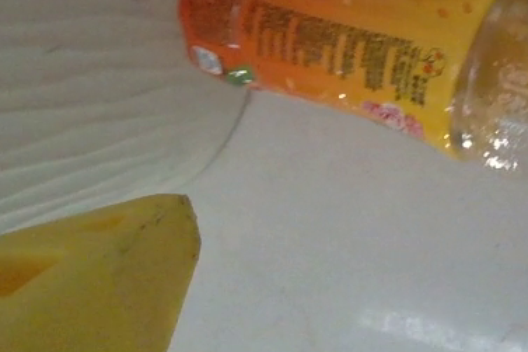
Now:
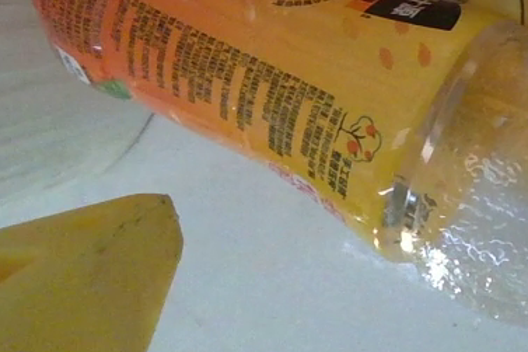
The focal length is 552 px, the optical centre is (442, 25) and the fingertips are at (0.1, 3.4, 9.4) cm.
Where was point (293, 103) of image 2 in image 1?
[382, 50]
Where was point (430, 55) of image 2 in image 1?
[471, 7]
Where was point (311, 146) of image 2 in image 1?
[397, 76]
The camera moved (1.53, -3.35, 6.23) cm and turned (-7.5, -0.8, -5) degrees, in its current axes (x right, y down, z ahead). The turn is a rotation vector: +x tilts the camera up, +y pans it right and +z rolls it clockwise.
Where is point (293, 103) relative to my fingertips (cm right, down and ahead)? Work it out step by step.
In image 1: (382, 50)
Lens distortion: small
With the camera's turn undone = (382, 50) rotated by (7.5, 0.8, 5) degrees = (391, -27)
Parallax in y = -27 - 103 = -130 px
Pixels from centre = -27 - 25 = -52 px
Depth = (focal length × move down - pixels from centre × move ahead) / parallax = (552 × (-3.35) - (-52) × 6.23) / (-130) = (-1849.2 - (-323.96)) / (-130) = -1525.24 / (-130) = 11.7 cm
Right of the camera = (x - centre x) × depth / focal length = (293 - 442) × 11.7 / 552 = -3.2 cm
Down from the camera = (y - centre y) × depth / focal length = (103 - 25) × 11.7 / 552 = 1.7 cm
Offset = (right, down, depth) - fingertips = (-3.2, 1.7, 11.7) - (0.1, 3.4, 9.4) = (-3.3, -1.7, 2.3) cm
Between the fingers? no
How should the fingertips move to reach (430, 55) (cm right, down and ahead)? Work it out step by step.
In image 1: (471, 7)
Lens distortion: small
With the camera's turn undone = (471, 7) rotated by (7.5, 0.8, 5) degrees = (484, -63)
Parallax in y = -63 - 55 = -118 px
Pixels from centre = -63 - 25 = -88 px
Depth = (focal length × move down - pixels from centre × move ahead) / parallax = (552 × (-3.35) - (-88) × 6.23) / (-118) = (-1849.2 - (-548.24)) / (-118) = -1300.96 / (-118) = 11.0 cm
Right of the camera = (x - centre x) × depth / focal length = (430 - 442) × 11.0 / 552 = -0.2 cm
Down from the camera = (y - centre y) × depth / focal length = (55 - 25) × 11.0 / 552 = 0.6 cm
Offset = (right, down, depth) - fingertips = (-0.2, 0.6, 11.0) - (0.1, 3.4, 9.4) = (-0.3, -2.8, 1.6) cm
Between the fingers? no
